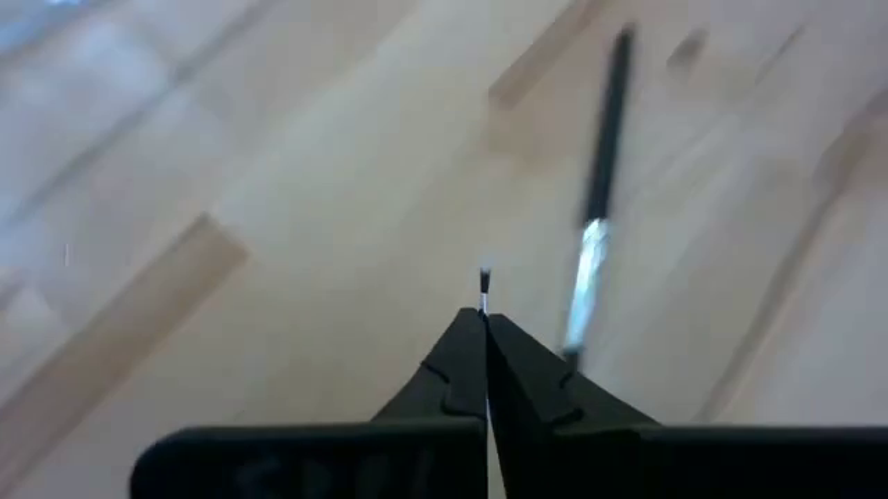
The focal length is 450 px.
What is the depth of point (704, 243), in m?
0.15
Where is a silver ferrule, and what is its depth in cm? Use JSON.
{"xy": [593, 250], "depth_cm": 14.9}
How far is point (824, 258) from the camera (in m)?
0.15
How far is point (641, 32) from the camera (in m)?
0.17
